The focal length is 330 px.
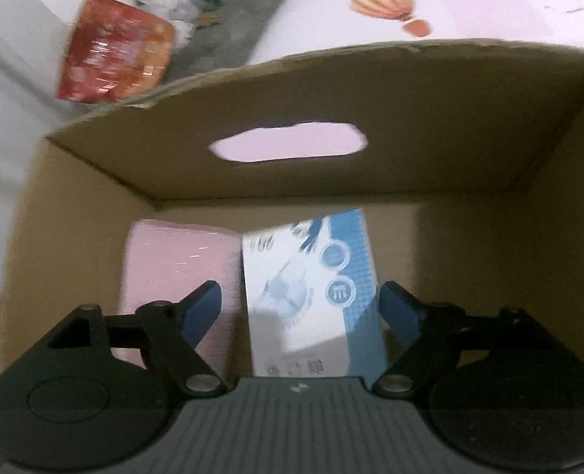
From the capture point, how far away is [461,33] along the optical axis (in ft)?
0.753

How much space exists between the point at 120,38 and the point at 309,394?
128.0 cm

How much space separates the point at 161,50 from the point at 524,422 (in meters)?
1.359

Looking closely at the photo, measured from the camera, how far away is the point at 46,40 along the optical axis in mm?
793

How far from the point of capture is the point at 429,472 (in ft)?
0.124

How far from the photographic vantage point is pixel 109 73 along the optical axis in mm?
939

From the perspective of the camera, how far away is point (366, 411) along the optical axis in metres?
0.053

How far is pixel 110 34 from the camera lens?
87.5 centimetres

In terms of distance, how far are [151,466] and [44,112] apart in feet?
5.027

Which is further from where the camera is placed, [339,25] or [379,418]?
[339,25]

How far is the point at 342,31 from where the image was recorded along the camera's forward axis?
0.265 meters

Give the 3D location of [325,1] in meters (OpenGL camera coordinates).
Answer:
(0.035, 0.252, -0.286)

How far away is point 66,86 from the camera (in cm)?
86.7

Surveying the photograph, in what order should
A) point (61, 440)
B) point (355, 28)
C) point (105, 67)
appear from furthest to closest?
point (105, 67), point (355, 28), point (61, 440)

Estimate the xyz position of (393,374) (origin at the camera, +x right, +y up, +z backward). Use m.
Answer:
(0.021, -0.029, -0.063)

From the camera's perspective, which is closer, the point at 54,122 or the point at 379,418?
the point at 379,418

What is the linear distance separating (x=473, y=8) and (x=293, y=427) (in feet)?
1.205
